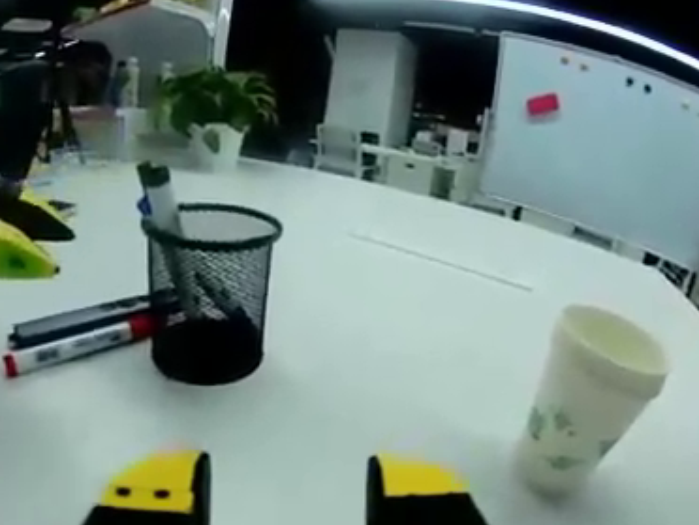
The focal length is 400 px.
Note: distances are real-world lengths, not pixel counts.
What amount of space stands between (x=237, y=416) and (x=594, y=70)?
1.406 meters

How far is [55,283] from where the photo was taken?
30.5cm

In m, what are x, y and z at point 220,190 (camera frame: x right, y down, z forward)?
(-0.272, -0.154, 0.804)

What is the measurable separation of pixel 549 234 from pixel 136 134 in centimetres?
124.1

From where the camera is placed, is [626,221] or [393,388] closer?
[393,388]

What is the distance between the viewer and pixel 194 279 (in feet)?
0.667

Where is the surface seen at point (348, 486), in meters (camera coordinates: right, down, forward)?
(0.003, 0.113, 0.179)

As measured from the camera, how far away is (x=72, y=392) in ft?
0.618

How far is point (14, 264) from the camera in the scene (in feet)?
0.497

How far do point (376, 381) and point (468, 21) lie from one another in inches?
223.90

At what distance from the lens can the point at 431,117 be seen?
5811mm

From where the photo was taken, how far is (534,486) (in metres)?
0.185

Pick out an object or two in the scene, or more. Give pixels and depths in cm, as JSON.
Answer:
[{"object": "white bench", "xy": [425, 360], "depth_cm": 30.9}]

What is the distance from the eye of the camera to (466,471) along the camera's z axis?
19.9 centimetres

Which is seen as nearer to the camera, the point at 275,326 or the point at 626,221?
the point at 275,326

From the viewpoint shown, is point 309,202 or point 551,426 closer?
point 551,426

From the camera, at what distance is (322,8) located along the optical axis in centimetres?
501.0

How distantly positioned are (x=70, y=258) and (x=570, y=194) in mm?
1339
